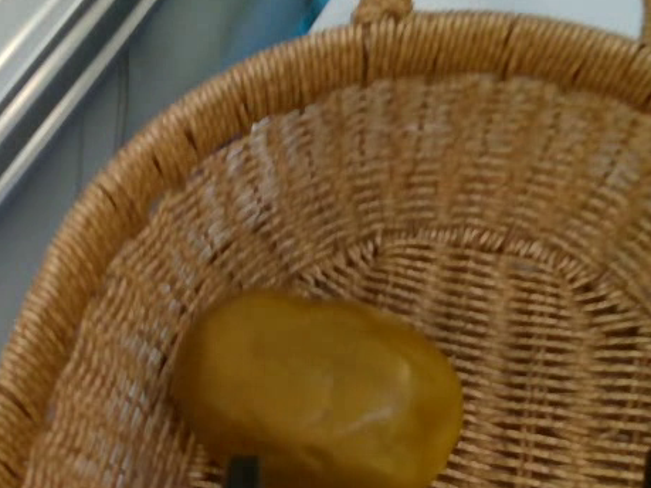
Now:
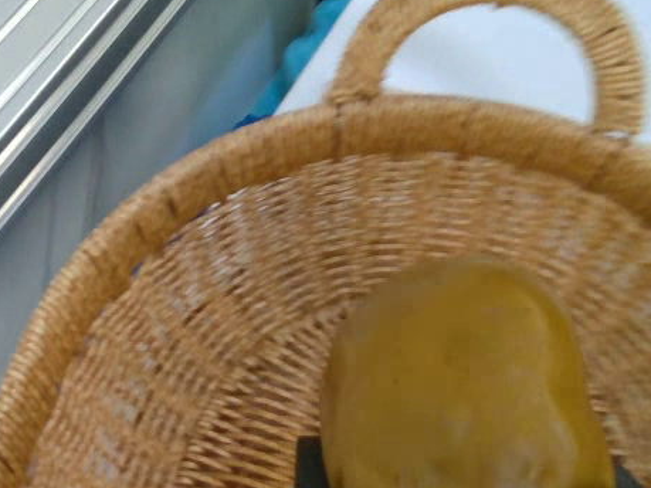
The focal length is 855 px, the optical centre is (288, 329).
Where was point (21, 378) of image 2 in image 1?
[36, 318]
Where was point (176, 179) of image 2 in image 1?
[192, 108]
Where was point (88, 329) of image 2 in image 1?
[106, 268]
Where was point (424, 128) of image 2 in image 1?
[461, 46]
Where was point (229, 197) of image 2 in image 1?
[251, 128]
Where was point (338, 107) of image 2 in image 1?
[365, 26]
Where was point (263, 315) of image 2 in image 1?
[292, 253]
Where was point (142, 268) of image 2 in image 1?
[162, 204]
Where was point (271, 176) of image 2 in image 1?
[296, 104]
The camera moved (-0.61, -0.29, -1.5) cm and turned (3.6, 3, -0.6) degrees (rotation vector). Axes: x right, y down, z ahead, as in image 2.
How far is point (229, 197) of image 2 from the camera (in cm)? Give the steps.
In image 1: (251, 128)
Lens distortion: small
Without the rotation = (251, 128) rotated by (-3.6, -3, 0.6) degrees = (209, 183)
Disparity in x = 209 − 229 = -20 px
Pixels from centre = 209 − 288 = -79 px
Depth = (focal length × move right − pixels from centre × move ahead) ÷ disparity = (855 × (-0.61) − (-79) × (-1.5)) ÷ (-20) = (-521.55 − 118.5) ÷ (-20) = -640.05 ÷ (-20) = 32.0 cm
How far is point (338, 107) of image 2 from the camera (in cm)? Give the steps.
In image 1: (365, 26)
Lens distortion: small
Without the rotation = (365, 26) rotated by (-3.6, -3, 0.6) degrees = (322, 87)
Disparity in y = 87 − 107 = -20 px
Pixels from centre = 87 − 329 = -242 px
Depth = (focal length × move down − pixels from centre × move ahead) ÷ disparity = (855 × (-0.29) − (-242) × (-1.5)) ÷ (-20) = (-247.95 − 363) ÷ (-20) = -610.95 ÷ (-20) = 30.5 cm
